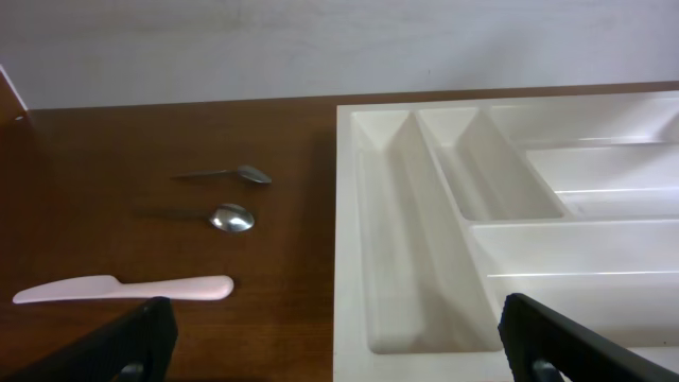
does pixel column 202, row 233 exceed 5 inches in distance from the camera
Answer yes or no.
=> Yes.
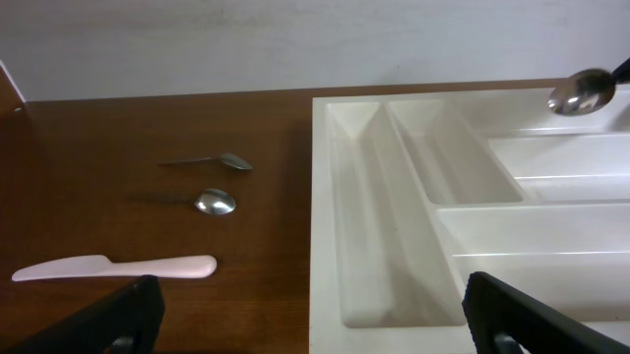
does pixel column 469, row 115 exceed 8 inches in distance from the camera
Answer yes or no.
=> Yes.
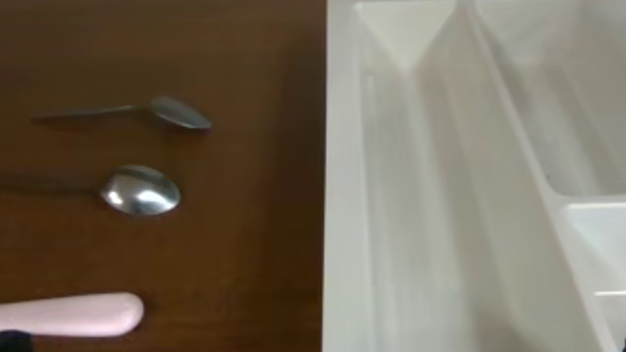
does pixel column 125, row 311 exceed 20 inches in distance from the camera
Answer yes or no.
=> No.
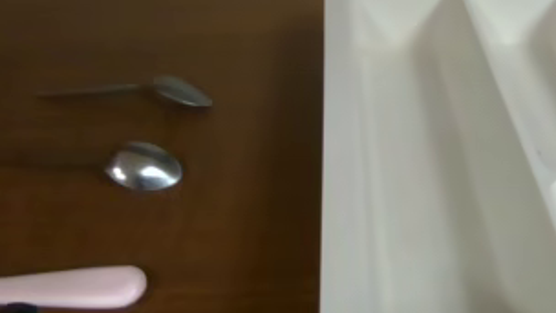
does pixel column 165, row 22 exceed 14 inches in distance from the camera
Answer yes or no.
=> Yes.
